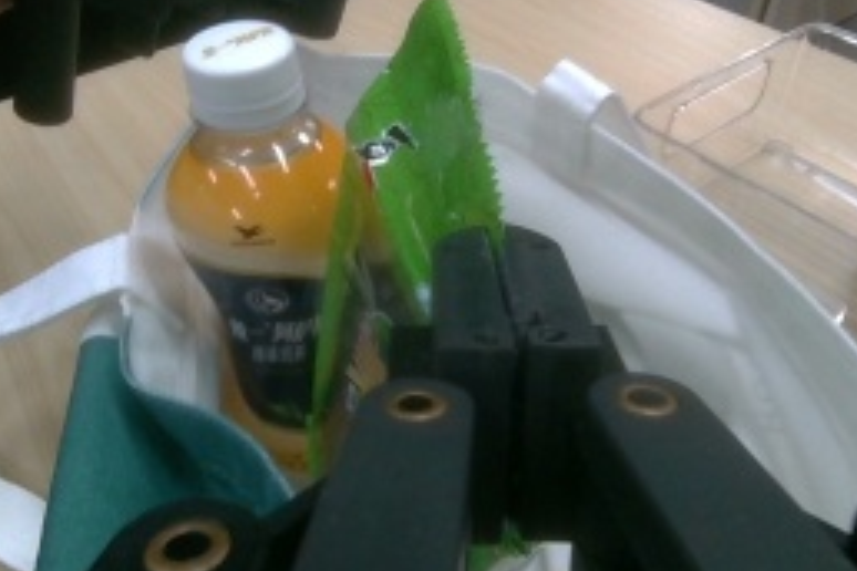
Depth to the white cap, please. Answer in mm. A rough figure will do. Tell me briefly.
Answer:
That's 180 millimetres.
Quick check: the white cap wider than 10 millimetres?
Answer:
yes
